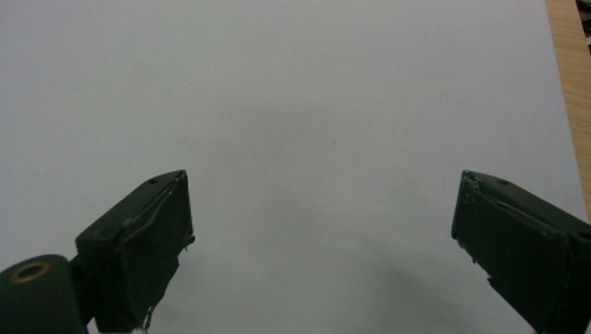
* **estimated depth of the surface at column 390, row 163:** 5.9 in
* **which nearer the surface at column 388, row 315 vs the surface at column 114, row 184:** The surface at column 388, row 315
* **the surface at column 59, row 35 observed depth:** 7.9 in
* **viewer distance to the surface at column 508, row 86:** 7.0 in
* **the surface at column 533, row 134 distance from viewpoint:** 6.3 in
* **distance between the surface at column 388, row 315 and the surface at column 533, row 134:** 5.0 in
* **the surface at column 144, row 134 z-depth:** 6.2 in
